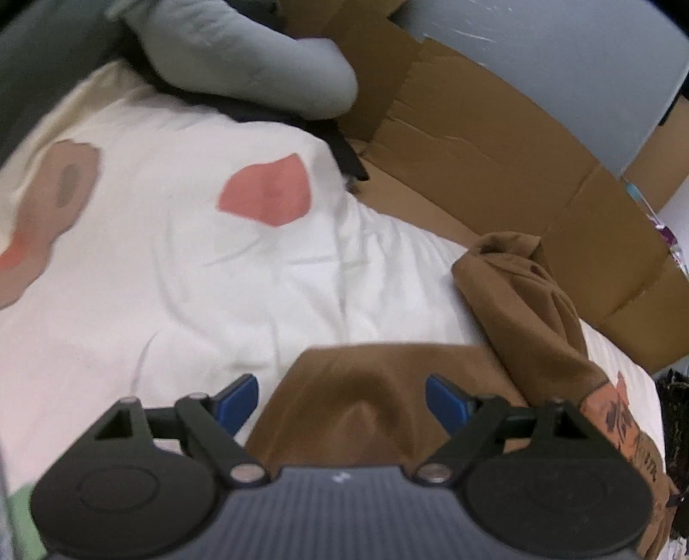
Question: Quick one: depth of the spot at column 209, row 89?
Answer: 20.8 cm.

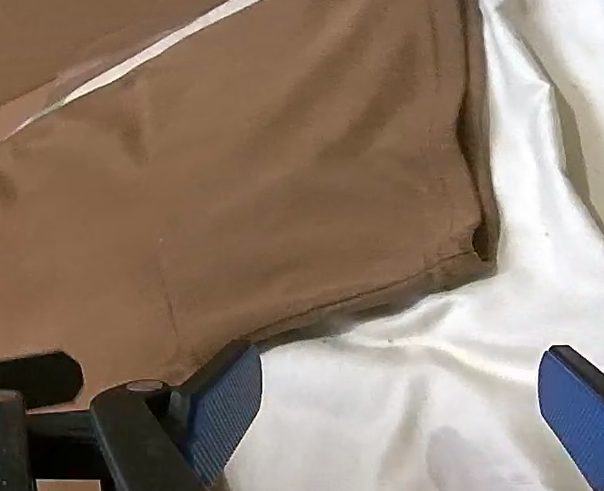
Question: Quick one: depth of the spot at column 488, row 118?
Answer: 24.3 cm.

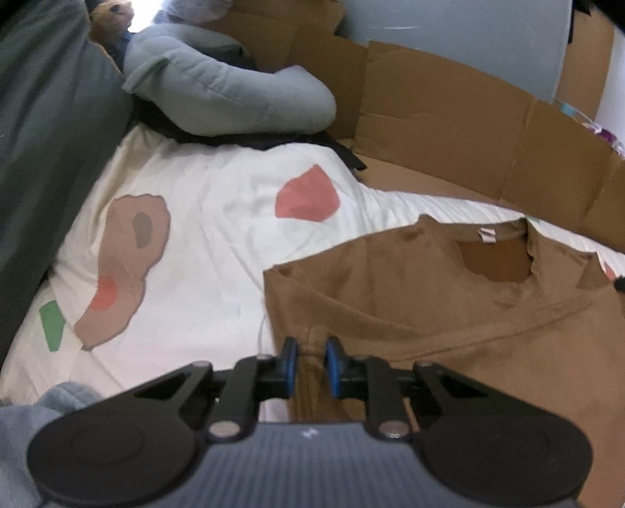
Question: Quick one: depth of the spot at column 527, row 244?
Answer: 30.1 cm.

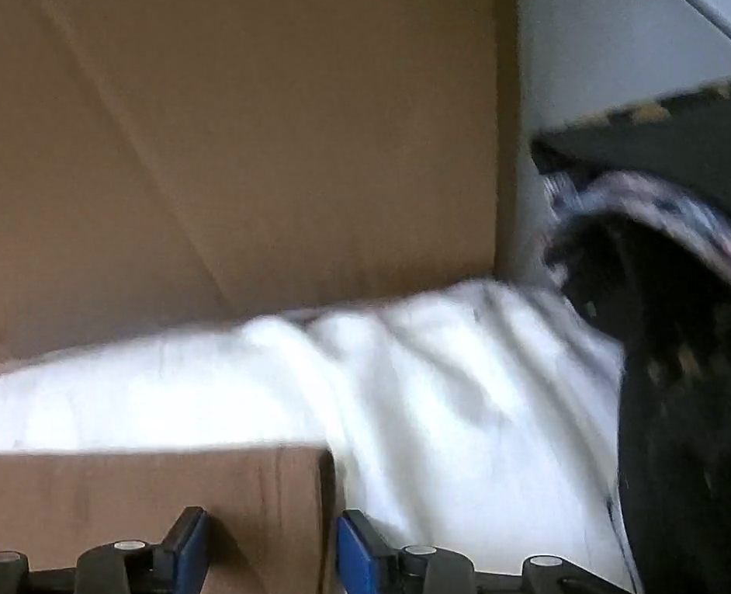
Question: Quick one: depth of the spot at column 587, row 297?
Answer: 12.8 cm.

